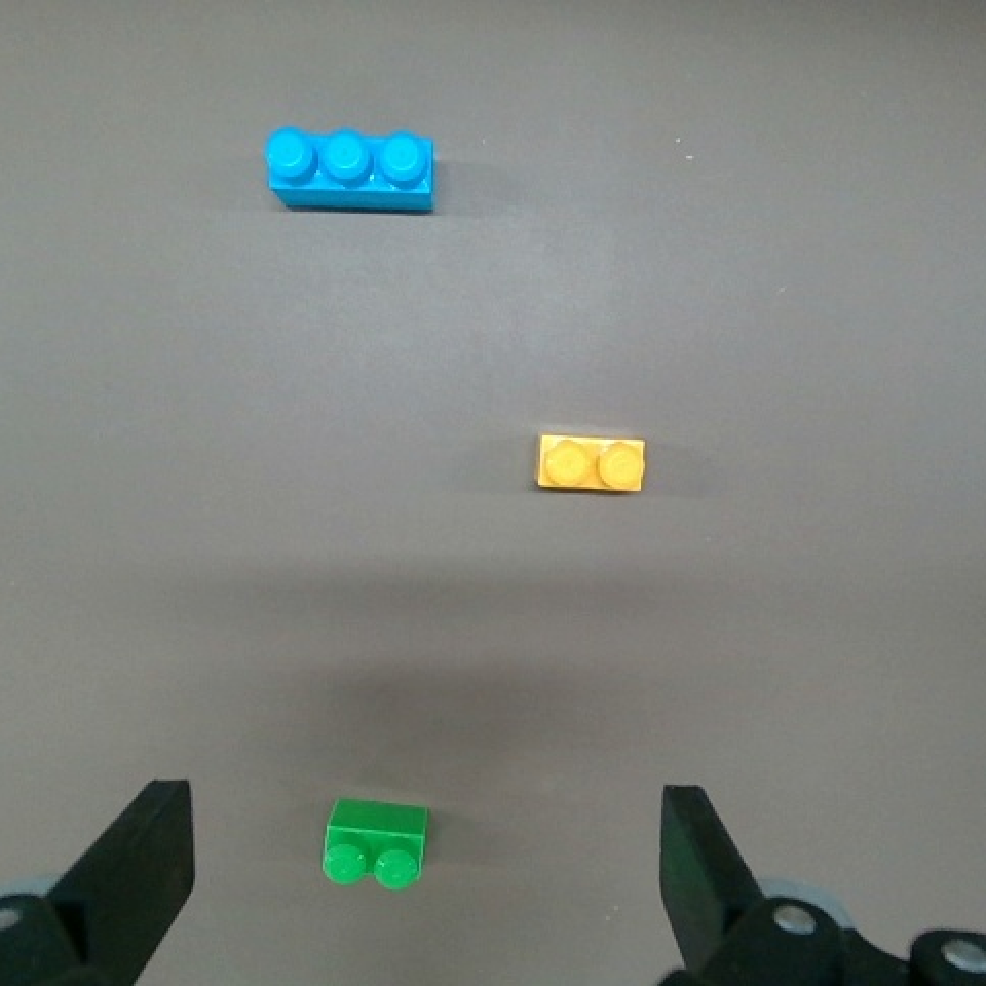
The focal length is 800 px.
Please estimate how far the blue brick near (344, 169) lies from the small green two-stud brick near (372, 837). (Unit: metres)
The distance is about 0.402m.
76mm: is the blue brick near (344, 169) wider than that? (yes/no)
no
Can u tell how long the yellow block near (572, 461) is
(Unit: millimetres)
Somewhere around 62mm.
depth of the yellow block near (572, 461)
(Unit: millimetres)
It's roughly 471mm from the lens.
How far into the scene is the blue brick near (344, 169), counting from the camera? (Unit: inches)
17.7in or so.
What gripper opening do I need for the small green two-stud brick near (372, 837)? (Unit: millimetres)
I'd say 62mm.
